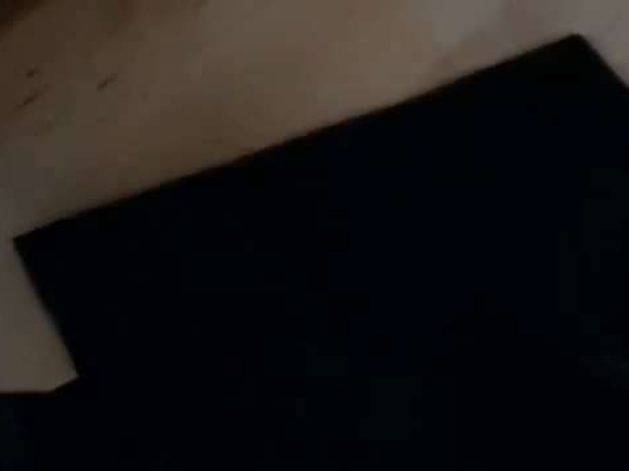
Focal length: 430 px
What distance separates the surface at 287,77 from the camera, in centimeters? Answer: 13.3 cm
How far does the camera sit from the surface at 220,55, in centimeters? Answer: 13.0 cm
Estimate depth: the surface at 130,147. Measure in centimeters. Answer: 12.6 cm
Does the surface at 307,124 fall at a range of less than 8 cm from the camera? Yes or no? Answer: no
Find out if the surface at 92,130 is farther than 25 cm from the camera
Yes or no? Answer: no
